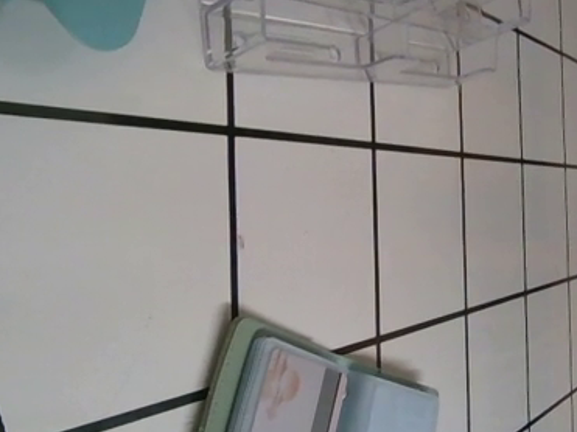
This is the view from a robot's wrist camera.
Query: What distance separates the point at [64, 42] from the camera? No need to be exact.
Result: It's about 0.19 m away.
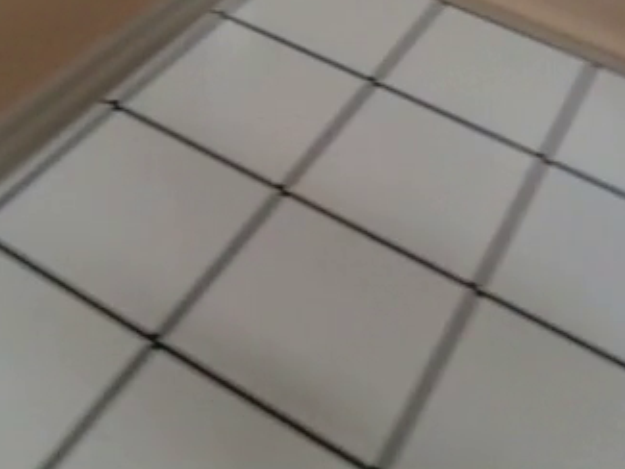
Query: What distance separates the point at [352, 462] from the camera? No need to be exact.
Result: It's about 0.28 m away.
